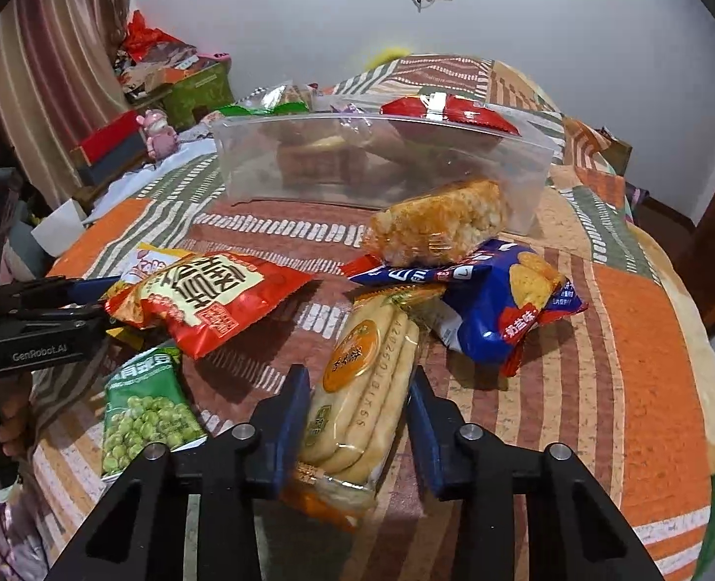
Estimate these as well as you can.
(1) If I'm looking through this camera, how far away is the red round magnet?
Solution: Not in the image
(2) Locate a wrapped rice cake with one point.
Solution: (441, 221)
